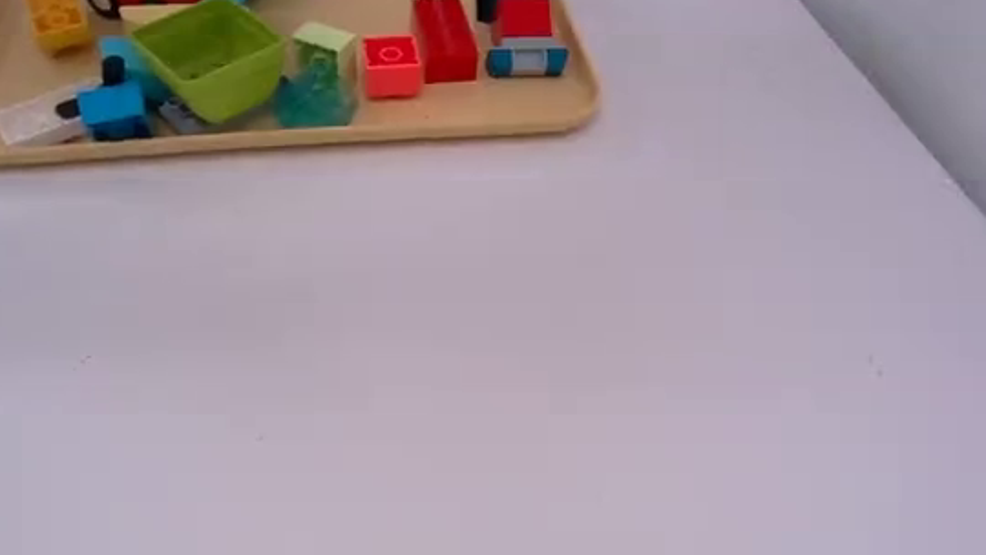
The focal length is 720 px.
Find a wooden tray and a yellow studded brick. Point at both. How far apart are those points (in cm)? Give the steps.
Wooden tray: pixel (367, 132), depth: about 40.1 cm
Yellow studded brick: pixel (59, 15), depth: about 43.8 cm
Difference across the image: about 21.1 cm
Depth difference = 43.8 - 40.1 = 3.7 cm
Straight-line distance = sqrt(difference across the image^2 + depth difference^2) = sqrt(21.1^2 + 3.7^2) = 21.4 cm
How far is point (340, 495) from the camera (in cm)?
28.7
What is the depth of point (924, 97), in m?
0.44
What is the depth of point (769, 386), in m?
0.32
